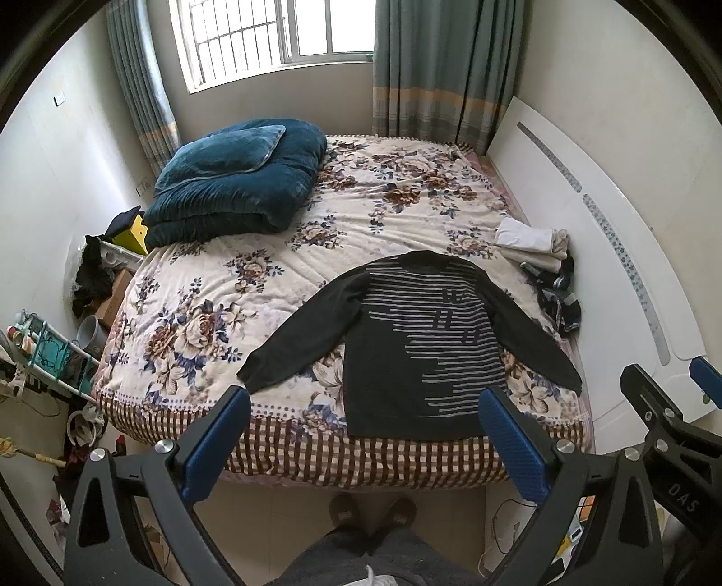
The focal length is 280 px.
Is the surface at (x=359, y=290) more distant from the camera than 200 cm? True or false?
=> false
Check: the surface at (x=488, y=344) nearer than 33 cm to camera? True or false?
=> false
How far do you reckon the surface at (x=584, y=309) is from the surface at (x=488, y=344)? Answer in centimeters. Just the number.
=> 45
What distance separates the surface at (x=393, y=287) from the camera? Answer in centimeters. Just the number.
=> 88
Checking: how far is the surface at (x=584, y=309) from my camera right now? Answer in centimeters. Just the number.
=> 80
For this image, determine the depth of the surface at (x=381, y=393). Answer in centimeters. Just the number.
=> 69
